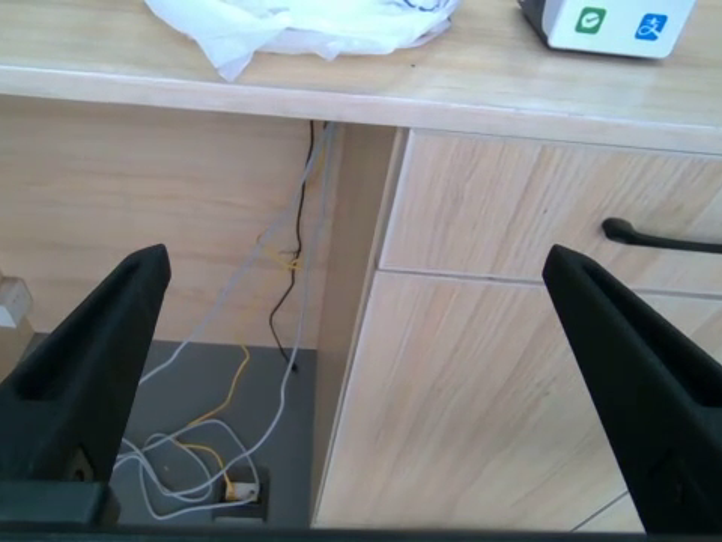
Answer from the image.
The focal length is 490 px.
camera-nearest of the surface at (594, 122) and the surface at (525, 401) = surface at (594, 122)
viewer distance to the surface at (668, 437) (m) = 0.088
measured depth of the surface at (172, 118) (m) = 0.859
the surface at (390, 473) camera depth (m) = 0.726
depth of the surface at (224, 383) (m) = 1.221
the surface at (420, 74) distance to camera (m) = 0.354
